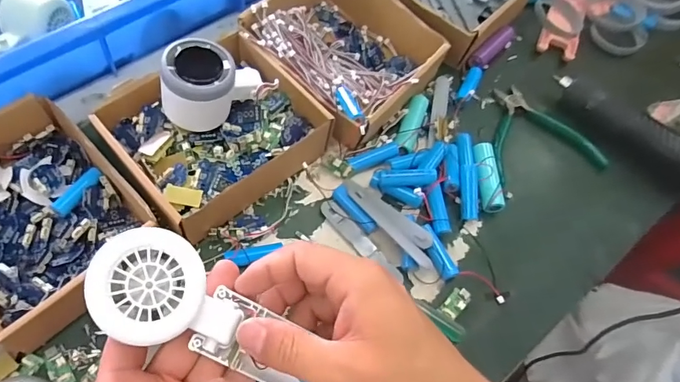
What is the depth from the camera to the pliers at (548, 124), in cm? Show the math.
Edge pixels: (497, 160), (608, 160)
Physical span across the view ~ 11.0 cm
Apparent span = 608 - 497 = 111 px
Focal length ~ 440 px
Depth = focal length * physical span / apparent span = 440 * 11.0 / 111 = 43.6 cm
